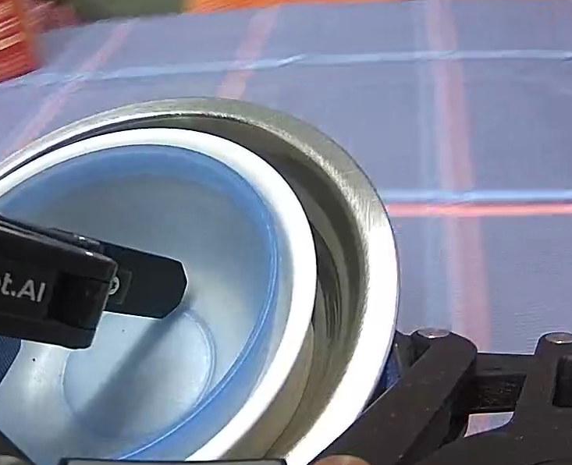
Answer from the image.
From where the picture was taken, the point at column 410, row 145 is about 13.3 inches away.
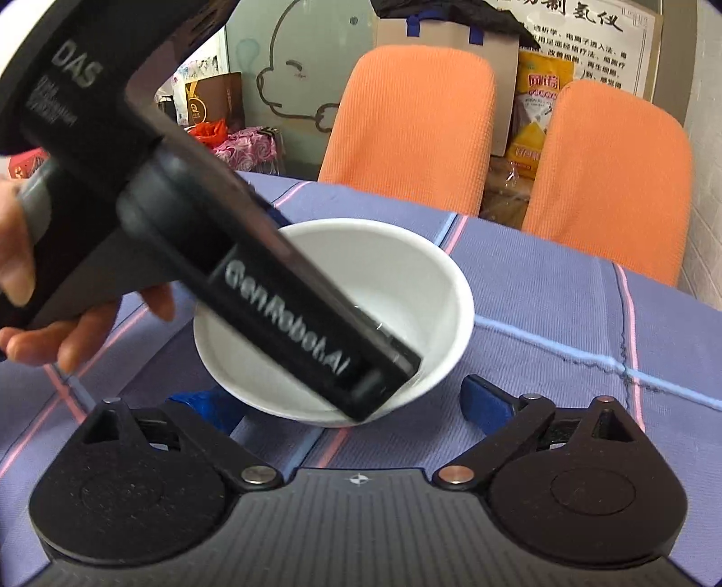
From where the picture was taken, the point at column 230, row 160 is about 43.9 inches away.
